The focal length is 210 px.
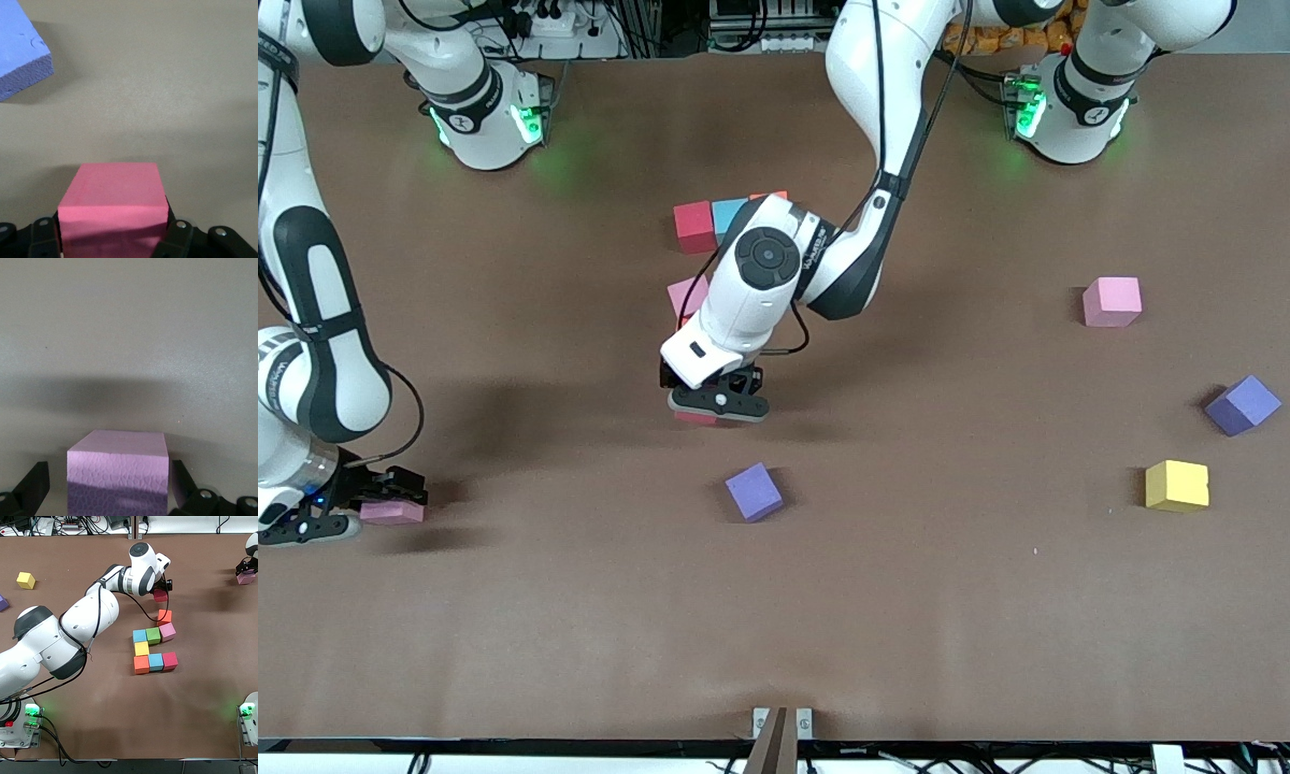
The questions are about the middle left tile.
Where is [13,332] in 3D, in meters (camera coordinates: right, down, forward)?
(-0.107, -0.051, 0.190)

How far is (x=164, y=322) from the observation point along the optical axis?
17.6 cm

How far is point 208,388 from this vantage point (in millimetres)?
173

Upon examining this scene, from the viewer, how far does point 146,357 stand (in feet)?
0.584

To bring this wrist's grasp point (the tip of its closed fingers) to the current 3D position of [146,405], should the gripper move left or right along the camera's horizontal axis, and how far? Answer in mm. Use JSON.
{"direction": "right", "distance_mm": 29}

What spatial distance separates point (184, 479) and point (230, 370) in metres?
0.098

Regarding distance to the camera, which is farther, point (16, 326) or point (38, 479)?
point (16, 326)

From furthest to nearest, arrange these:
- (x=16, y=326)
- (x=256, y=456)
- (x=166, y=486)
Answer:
1. (x=16, y=326)
2. (x=256, y=456)
3. (x=166, y=486)

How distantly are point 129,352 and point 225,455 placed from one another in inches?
4.65

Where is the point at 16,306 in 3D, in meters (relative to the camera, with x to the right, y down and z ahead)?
(-0.104, -0.075, 0.189)

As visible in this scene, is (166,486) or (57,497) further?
(57,497)

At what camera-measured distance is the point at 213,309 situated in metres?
0.172

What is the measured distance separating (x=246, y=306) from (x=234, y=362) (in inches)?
1.84

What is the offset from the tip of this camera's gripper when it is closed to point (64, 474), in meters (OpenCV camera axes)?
(-0.044, 0.019, 0.022)

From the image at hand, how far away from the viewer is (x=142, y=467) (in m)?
0.120

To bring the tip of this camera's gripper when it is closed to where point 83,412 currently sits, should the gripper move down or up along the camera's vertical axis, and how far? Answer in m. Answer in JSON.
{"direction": "up", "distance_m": 0.037}

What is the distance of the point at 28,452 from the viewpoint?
0.619ft

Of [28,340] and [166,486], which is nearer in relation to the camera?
[166,486]

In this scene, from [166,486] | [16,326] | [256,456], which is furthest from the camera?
[16,326]

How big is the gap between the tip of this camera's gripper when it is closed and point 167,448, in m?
0.050

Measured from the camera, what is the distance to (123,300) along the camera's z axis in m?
0.180

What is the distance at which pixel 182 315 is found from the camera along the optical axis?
175 millimetres

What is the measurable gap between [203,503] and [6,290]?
22.8 cm

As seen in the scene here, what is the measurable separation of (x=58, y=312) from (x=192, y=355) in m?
0.123

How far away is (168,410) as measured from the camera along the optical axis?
176 millimetres

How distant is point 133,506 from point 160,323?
0.137 meters

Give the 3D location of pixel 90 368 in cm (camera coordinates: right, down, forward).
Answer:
(-3.4, -1.6, 18.3)
